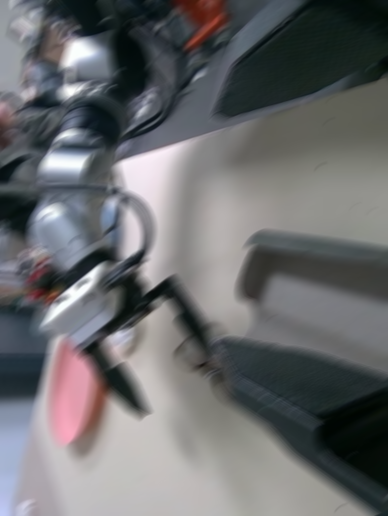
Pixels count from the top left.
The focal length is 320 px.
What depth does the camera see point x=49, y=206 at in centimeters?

approximately 28.9 cm

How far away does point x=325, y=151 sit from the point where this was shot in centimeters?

approximately 24.4 cm

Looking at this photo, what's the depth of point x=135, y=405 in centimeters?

approximately 27.7 cm

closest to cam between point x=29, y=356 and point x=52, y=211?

point x=52, y=211

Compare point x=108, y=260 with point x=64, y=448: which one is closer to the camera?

point x=108, y=260

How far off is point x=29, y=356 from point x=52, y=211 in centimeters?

approximately 94.4 cm

